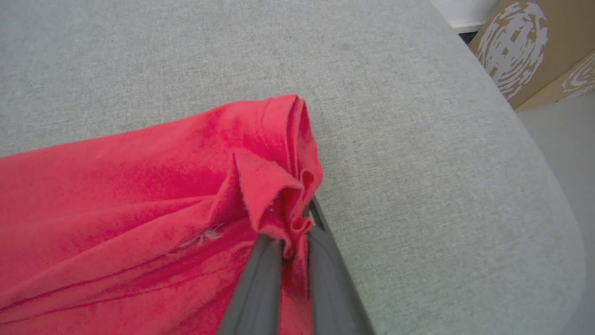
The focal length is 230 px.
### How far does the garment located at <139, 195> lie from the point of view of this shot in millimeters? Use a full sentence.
In this image, the depth of the garment located at <139, 195> is roughly 130 millimetres.

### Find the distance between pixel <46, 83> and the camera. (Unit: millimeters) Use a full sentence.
The camera is separated from pixel <46, 83> by 160 millimetres.

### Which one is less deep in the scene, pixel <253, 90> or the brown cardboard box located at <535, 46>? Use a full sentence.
Between the brown cardboard box located at <535, 46> and pixel <253, 90>, the nearer to the camera turns out to be pixel <253, 90>.

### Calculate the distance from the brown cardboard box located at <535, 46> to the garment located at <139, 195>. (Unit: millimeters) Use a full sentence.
The Euclidean distance from the brown cardboard box located at <535, 46> to the garment located at <139, 195> measures 788 millimetres.

